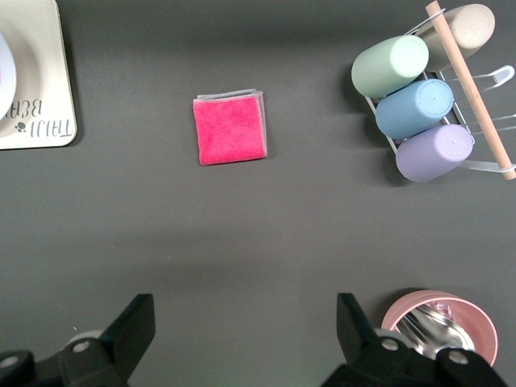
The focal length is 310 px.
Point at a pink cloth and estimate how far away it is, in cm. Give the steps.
Pixel: (230, 118)
Opposite edges: (227, 93), (235, 161)
Size in the image = √((235 - 227)² + (161 - 93)²) = 68 px
True size ≈ 12.1 cm
Distance = focal length · true size / size in the image = 310 · 12.1 / 68 = 55.2 cm
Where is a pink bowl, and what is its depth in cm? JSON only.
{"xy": [468, 314], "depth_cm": 56.5}
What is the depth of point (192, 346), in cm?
64.2
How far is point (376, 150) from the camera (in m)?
0.57
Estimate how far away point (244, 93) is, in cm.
55.1
